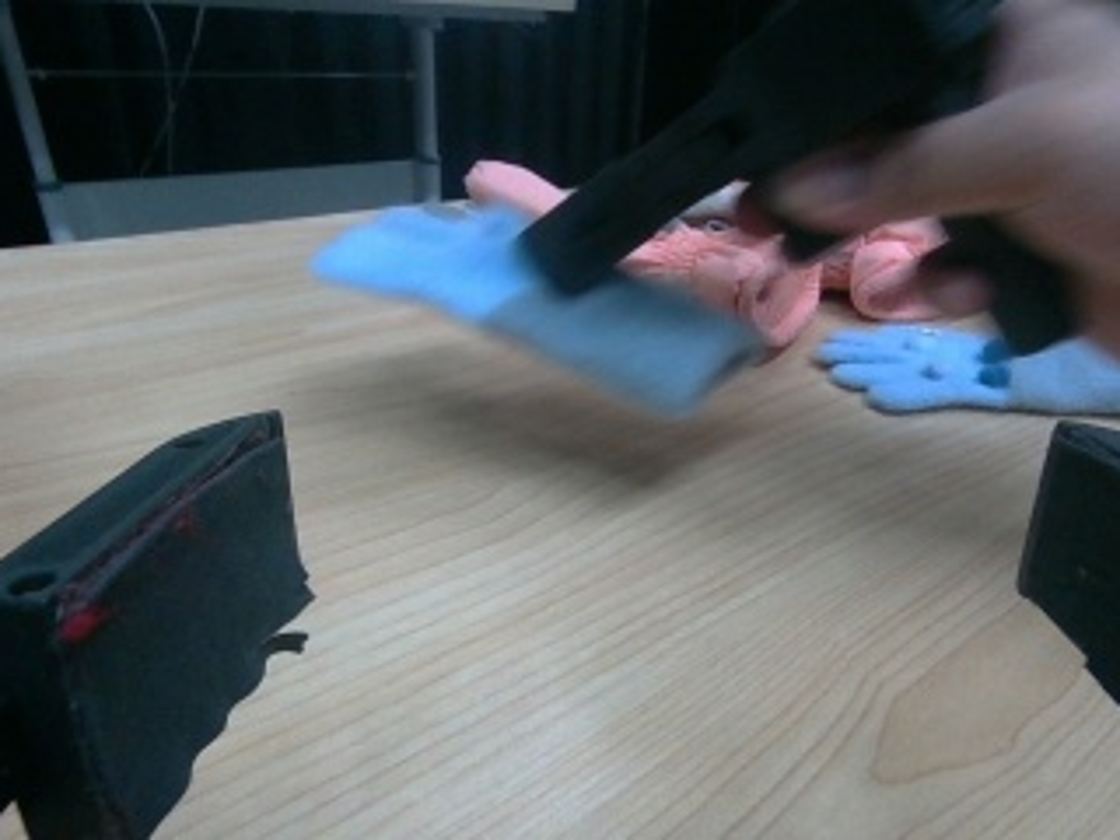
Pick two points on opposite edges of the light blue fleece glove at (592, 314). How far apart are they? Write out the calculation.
Physical span ≈ 13.0 cm
Edges: (367, 224), (733, 371)
Apparent span = √((733 − 367)² + (371 − 224)²) = 394 px
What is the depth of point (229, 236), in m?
0.458
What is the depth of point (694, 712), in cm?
16.5
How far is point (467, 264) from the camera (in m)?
0.241
